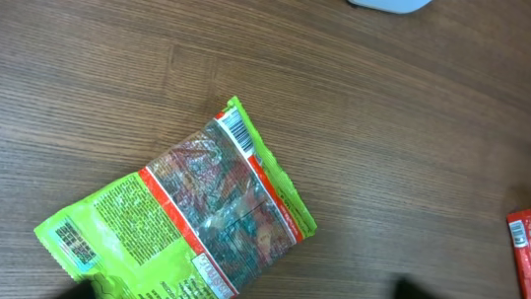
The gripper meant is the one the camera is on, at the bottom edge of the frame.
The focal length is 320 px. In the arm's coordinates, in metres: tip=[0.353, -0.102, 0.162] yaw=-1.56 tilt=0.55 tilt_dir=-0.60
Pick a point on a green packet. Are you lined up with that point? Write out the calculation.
Green packet: pixel (174, 236)
Spot straight below the gripper: (177, 218)
Error right in the picture ≈ -0.002 m
Error up in the picture ≈ -0.014 m
Picture right, in the arm's axes = (cos(yaw), sin(yaw)) = (cos(-1.56), sin(-1.56)) = (0.011, -1.000)
Picture up, in the arm's axes = (-sin(yaw), cos(yaw)) = (1.000, 0.011)
Move = error right × picture right + error up × picture up = -0.002 × (0.011, -1.000) + (-0.014) × (1.000, 0.011) = (-0.014, 0.002) m
New position = tip + move = (0.353, -0.102) + (-0.014, 0.002) = (0.339, -0.100) m
Distance to move = √((-0.014)² + 0.002²) = 0.014 m
Lined up (within 0.02 m)? 0.014 < 0.02, so yes
